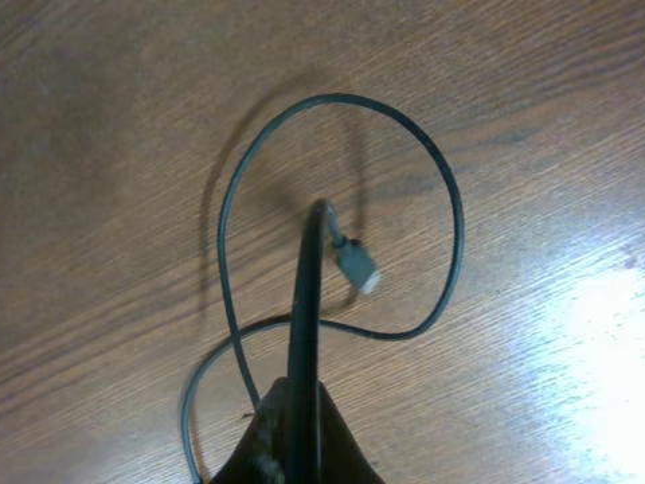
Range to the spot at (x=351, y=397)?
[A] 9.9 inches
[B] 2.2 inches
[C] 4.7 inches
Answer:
[A]
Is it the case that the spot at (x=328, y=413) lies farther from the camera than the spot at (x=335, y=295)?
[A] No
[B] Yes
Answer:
[A]
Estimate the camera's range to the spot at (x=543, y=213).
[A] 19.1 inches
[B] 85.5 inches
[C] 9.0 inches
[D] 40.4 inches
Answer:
[C]
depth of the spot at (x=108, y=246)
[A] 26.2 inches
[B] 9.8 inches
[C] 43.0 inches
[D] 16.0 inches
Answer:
[B]
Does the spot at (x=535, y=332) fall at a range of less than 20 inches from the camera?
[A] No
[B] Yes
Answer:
[B]
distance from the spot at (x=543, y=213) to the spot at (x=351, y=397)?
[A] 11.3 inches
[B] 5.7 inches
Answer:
[B]
